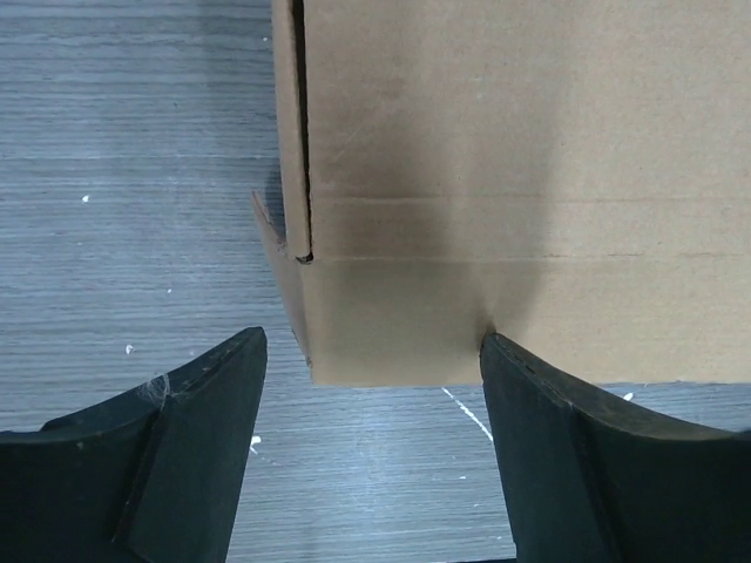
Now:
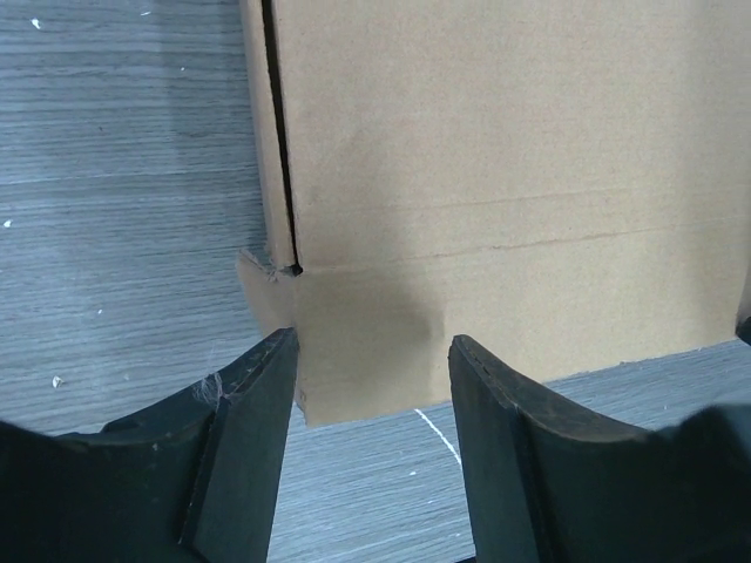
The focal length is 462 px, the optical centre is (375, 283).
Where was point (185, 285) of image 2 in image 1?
[253, 274]
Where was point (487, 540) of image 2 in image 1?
on the gripper
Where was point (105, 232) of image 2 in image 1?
[176, 214]
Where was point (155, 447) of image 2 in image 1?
on the gripper
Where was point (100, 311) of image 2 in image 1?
[170, 290]
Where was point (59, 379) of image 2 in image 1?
[131, 347]
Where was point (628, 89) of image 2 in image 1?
out of view
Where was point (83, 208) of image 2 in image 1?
[156, 188]
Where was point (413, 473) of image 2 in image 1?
[463, 477]
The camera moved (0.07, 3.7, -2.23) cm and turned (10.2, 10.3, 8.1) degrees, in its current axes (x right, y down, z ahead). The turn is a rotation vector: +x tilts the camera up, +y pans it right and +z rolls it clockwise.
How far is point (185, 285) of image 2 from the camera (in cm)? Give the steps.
In image 1: (253, 274)
Lens distortion: small
Corrected for the turn = (253, 274) rotated by (-10.2, -10.3, -8.1) degrees = (162, 384)
Shift in y = 384 − 285 = 99 px
Pixels from centre = 384 − 283 = 101 px
Depth = (focal length × move down − pixels from centre × move ahead) ÷ shift = (462 × 3.7 − 101 × (-2.23)) ÷ 99 = (1709.4 − (-225.23)) ÷ 99 = 1934.63 ÷ 99 = 19.5 cm
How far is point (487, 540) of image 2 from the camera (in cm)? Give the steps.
In image 1: it moves with the camera, so can't triangulate
Estimated depth ≈ 9.9 cm
